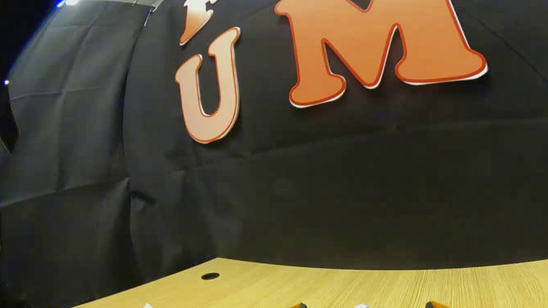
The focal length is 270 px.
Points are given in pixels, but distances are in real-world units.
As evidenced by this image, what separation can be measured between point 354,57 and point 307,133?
187 millimetres

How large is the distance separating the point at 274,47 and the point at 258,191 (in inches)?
14.58

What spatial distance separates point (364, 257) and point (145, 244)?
711 millimetres

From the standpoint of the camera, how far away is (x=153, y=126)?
0.818 m

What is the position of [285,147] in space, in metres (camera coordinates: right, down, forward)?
(0.024, -0.014, 0.546)

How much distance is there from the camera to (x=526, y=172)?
26.7 cm

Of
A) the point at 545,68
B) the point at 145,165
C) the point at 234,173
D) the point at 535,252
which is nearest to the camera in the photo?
the point at 545,68

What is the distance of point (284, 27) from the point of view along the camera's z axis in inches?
20.05

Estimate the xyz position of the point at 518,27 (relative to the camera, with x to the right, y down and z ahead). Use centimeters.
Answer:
(35.0, -27.4, 23.8)

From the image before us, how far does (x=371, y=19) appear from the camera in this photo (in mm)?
390

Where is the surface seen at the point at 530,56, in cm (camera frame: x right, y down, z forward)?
(36.8, -21.1, 23.6)

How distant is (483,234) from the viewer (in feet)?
1.051

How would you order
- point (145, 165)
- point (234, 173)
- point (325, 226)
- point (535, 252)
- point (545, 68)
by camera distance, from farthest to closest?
1. point (145, 165)
2. point (234, 173)
3. point (325, 226)
4. point (535, 252)
5. point (545, 68)

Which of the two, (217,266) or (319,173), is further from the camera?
(217,266)

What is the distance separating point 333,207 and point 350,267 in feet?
0.533

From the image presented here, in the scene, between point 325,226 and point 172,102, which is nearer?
point 325,226

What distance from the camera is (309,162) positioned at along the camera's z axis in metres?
0.517

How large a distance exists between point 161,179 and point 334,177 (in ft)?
1.916

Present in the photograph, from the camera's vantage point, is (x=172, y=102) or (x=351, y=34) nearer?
(x=351, y=34)

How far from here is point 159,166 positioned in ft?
2.645

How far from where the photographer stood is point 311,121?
1.642ft

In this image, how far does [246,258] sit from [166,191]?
35.2cm

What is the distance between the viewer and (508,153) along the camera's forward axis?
28.7cm
